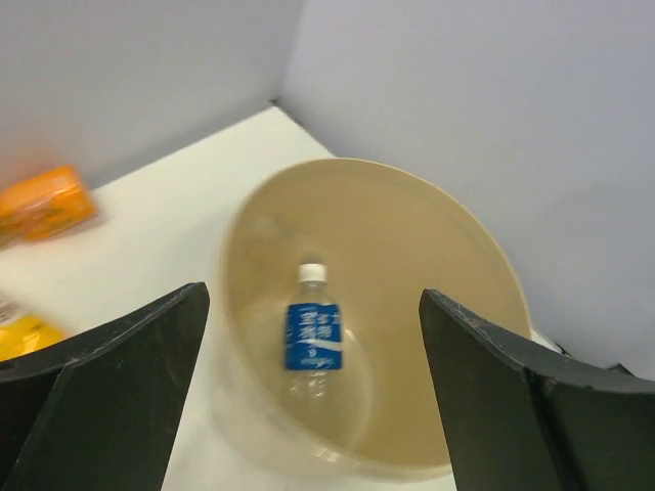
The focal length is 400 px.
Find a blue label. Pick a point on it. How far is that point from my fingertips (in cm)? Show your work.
Where the fingertips would meet: at (311, 296), depth ≈ 14.9 cm
Blue label: at (312, 332), depth ≈ 40.4 cm
Ahead = object depth − fingertip depth = 40.4 − 14.9 = 25.5 cm
Right of the fingertips ≈ -0.8 cm
Down from the fingertips ≈ 6.6 cm
Straight-line distance = √(ahead² + right² + down²) = √(25.5² + (-0.8)² + 6.6²) = 26.4 cm
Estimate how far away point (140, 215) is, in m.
0.517
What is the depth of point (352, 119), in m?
0.672
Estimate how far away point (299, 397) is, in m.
0.414
